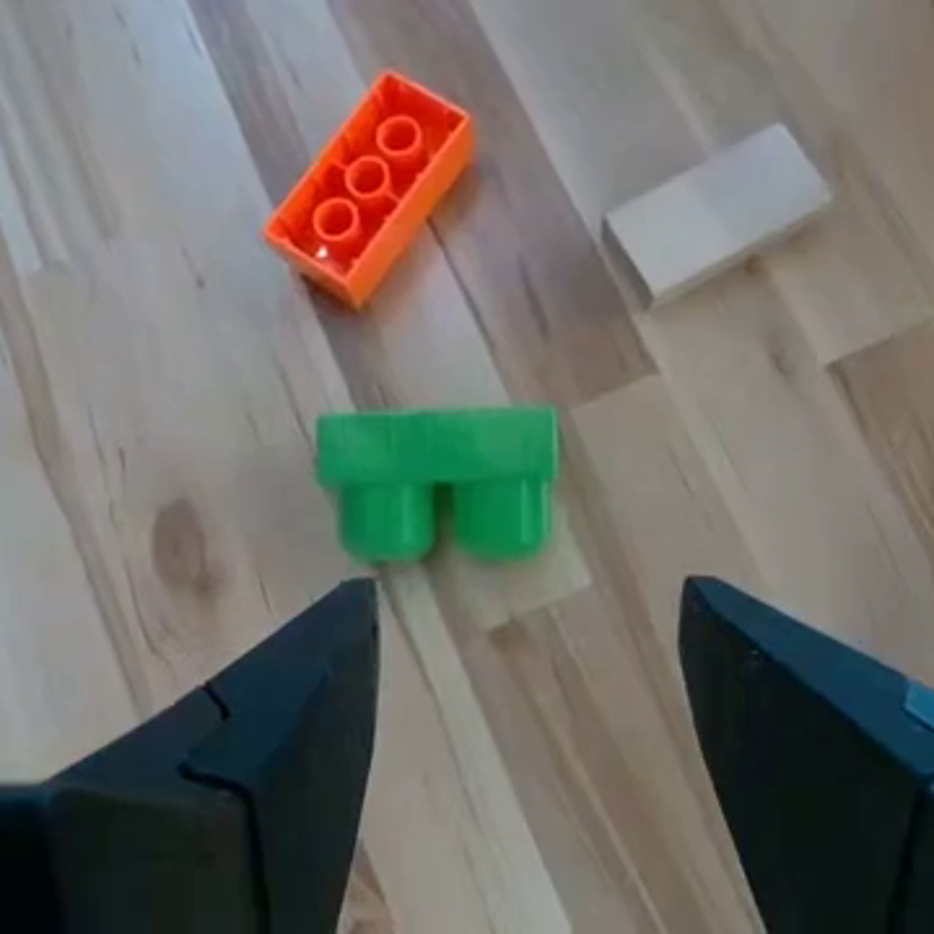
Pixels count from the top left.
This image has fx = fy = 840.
- the tan block located at [717, 211] span: 6.2cm.
- the tan block located at [717, 211] span across: 3.2cm.
- the green block located at [439, 481]/the red-orange block located at [369, 185] farther from lens: The red-orange block.
- distance the tan block located at [717, 211] to the red-orange block located at [369, 185]: 10.4cm.
